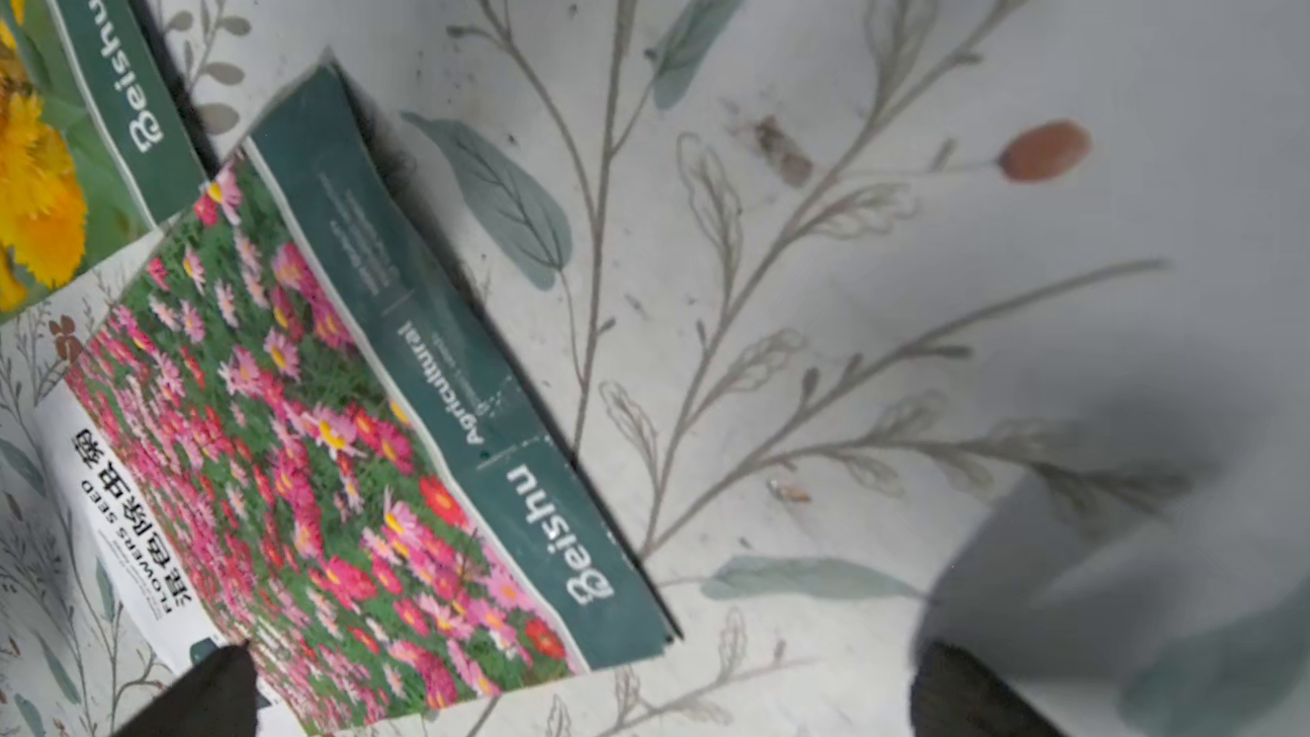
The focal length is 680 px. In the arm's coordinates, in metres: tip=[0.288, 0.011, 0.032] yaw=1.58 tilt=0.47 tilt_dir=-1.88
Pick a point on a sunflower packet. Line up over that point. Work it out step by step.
Sunflower packet: at (8, 155)
Where the gripper would land: (666, 566)
Error right in the picture ≈ -0.173 m
Error up in the picture ≈ 0.056 m
Picture right, in the arm's axes = (cos(yaw), sin(yaw)) = (cos(1.58), sin(1.58)) = (-0.009, 1.000)
Picture up, in the arm's axes = (-sin(yaw), cos(yaw)) = (-1.000, -0.009)
Move = error right × picture right + error up × picture up = -0.173 × (-0.009, 1.000) + 0.056 × (-1.000, -0.009) = (-0.054, -0.174) m
New position = tip + move = (0.288, 0.011) + (-0.054, -0.174) = (0.234, -0.163) m
Distance to move = √((-0.054)² + (-0.174)²) = 0.182 m
Lined up already (within 0.02 m)? 0.182 ≥ 0.02, so no
